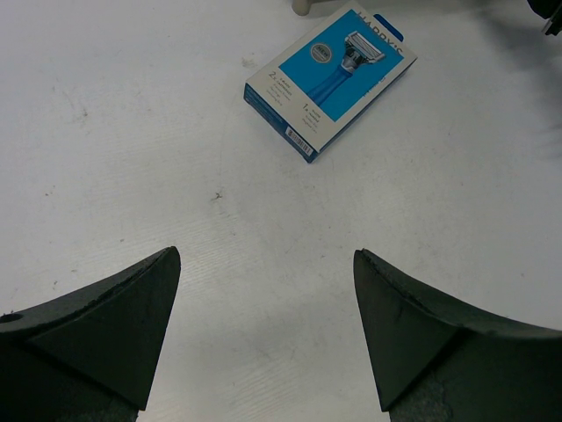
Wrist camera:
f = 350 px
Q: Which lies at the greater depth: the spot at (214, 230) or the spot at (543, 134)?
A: the spot at (543, 134)
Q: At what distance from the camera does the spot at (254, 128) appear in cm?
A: 40.0 centimetres
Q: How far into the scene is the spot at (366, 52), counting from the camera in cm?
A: 41.0 centimetres
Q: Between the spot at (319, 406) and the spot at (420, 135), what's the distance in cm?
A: 33.7 centimetres
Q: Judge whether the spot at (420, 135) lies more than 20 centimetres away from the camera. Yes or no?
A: yes
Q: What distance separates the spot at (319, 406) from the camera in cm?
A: 34.6 centimetres
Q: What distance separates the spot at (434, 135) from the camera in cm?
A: 44.0 centimetres
